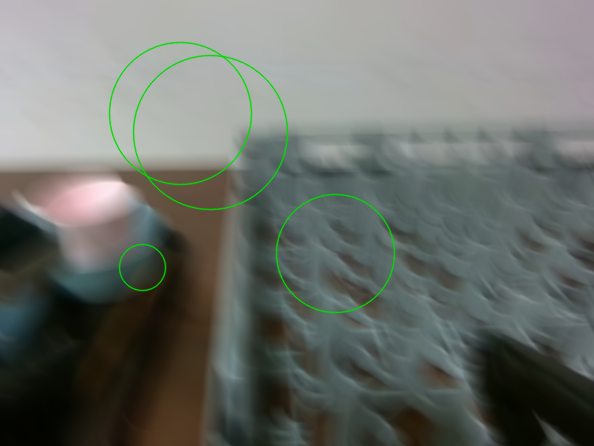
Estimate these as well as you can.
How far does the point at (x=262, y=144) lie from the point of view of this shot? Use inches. 17.0 inches
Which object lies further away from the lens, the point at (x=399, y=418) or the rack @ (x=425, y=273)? the rack @ (x=425, y=273)
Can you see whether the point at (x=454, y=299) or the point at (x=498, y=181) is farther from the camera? the point at (x=498, y=181)
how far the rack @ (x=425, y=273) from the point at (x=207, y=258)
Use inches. 8.1 inches
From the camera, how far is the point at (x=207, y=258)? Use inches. 15.8 inches
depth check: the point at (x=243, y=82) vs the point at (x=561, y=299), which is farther the point at (x=243, y=82)
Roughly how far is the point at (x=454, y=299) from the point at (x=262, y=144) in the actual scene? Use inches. 9.7 inches
